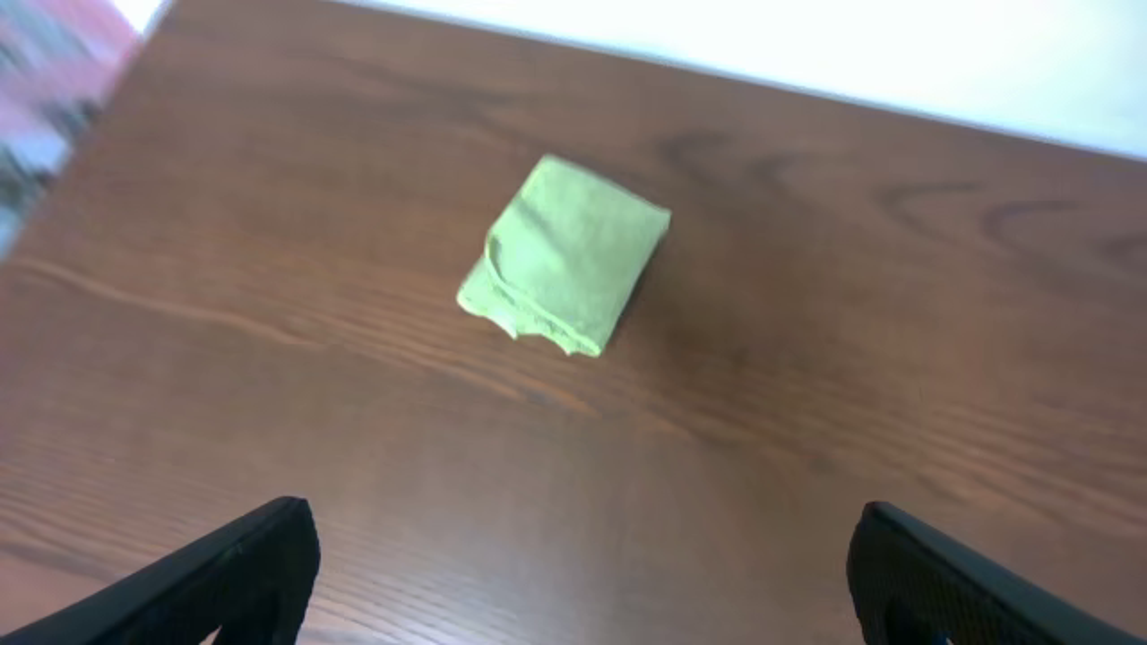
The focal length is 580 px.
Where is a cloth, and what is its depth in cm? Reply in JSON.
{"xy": [576, 233], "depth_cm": 45.2}
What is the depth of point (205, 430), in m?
0.435
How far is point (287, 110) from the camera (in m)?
0.536
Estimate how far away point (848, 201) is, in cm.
50.9
